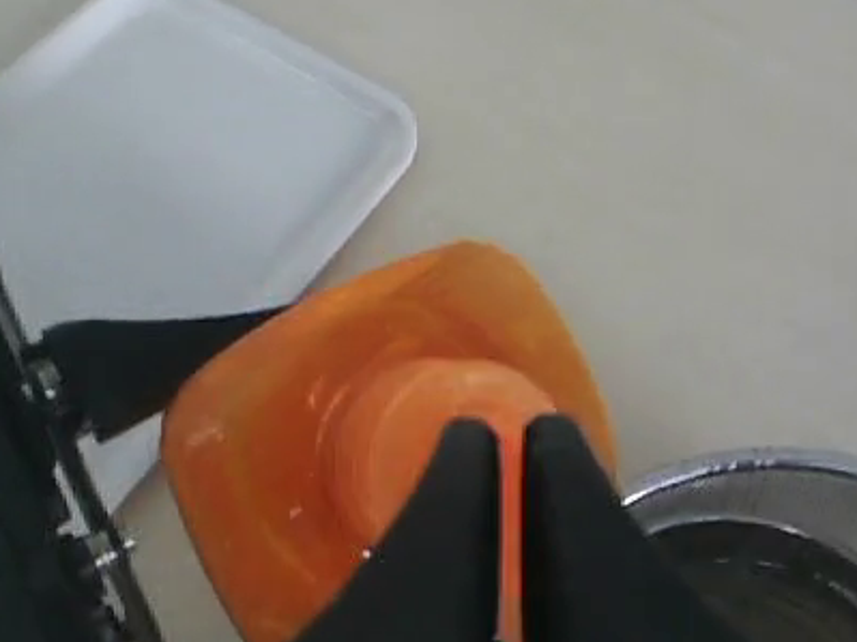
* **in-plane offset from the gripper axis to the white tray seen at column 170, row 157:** left: 16.2 centimetres, down: 8.4 centimetres
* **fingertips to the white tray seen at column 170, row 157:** 42.7 centimetres
